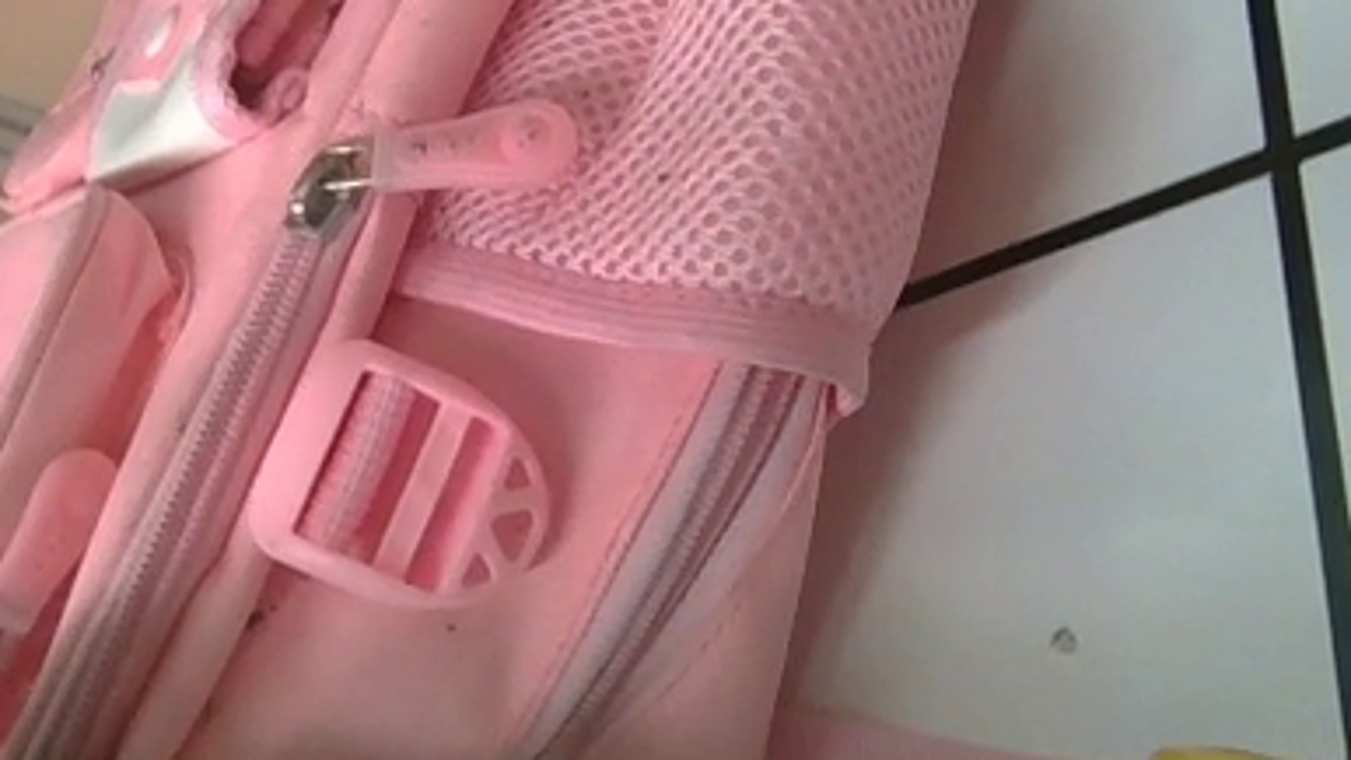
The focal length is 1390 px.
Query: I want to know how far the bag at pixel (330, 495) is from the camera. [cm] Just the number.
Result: 18.9
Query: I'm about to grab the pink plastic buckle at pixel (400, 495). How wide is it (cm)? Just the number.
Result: 3.9
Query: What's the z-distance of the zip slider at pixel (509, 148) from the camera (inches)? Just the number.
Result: 7.5
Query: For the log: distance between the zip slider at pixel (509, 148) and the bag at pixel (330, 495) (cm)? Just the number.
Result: 5.3
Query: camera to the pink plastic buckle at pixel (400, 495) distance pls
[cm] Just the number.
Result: 18.9
